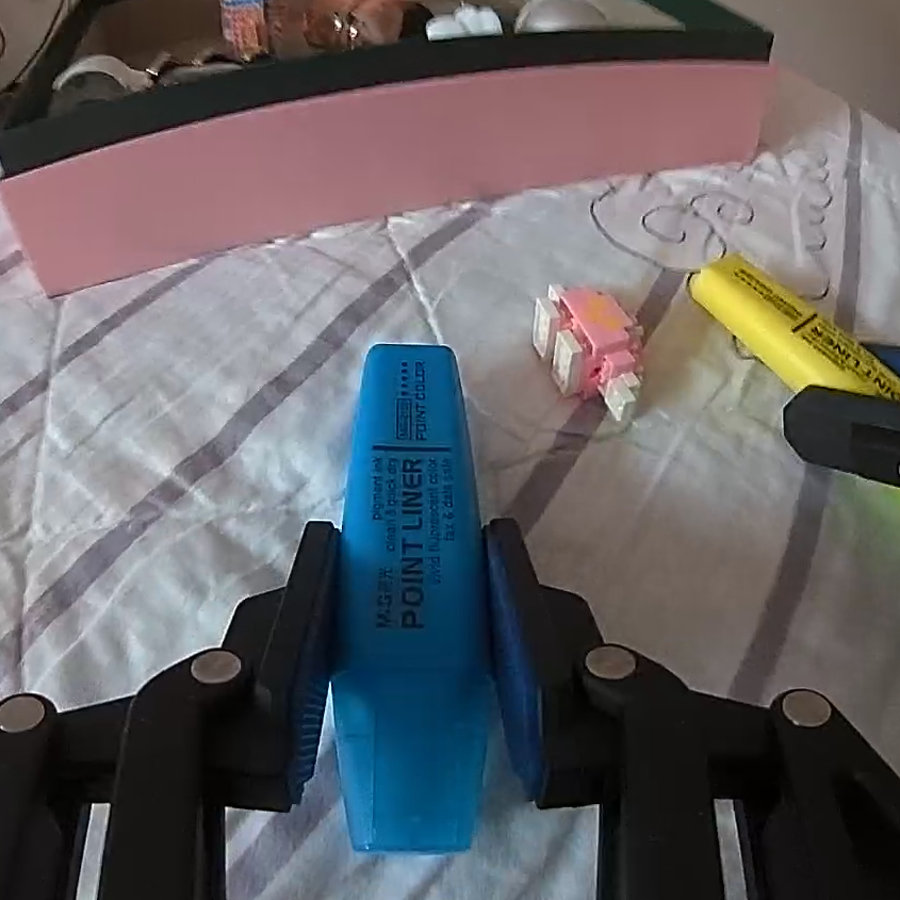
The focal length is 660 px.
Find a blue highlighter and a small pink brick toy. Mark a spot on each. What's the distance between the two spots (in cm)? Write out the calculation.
Blue highlighter: at (410, 683), depth: about 9.0 cm
Small pink brick toy: at (593, 346), depth: about 14.4 cm
Difference across the image: about 6.7 cm
Depth difference = 14.4 - 9.0 = 5.4 cm
Total distance = sqrt(difference across the image^2 + depth difference^2) = sqrt(6.7^2 + 5.4^2) = 8.6 cm
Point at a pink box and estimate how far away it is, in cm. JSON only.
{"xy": [114, 211], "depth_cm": 18.1}
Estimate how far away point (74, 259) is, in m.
0.187
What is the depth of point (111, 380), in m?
0.162
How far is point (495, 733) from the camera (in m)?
0.098
